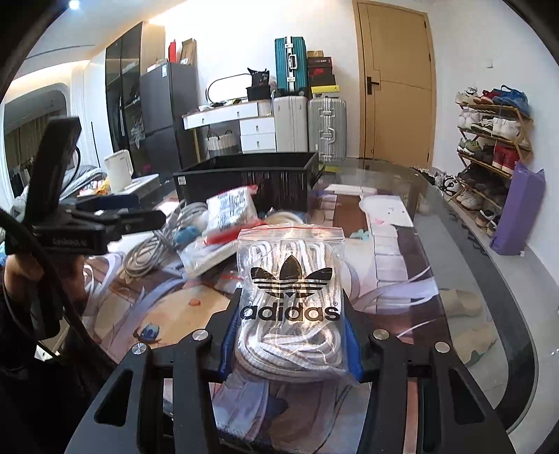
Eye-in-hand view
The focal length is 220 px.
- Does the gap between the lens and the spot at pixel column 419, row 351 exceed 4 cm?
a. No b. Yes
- b
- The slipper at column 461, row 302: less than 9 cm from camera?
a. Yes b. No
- b
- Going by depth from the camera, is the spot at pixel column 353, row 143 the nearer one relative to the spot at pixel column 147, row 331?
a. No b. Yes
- a
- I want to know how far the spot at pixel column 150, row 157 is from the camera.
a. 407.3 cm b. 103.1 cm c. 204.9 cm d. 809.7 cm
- c
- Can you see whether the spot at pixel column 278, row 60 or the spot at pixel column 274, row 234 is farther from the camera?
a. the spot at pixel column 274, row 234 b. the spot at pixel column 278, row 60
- b
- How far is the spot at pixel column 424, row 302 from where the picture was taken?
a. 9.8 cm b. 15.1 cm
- b
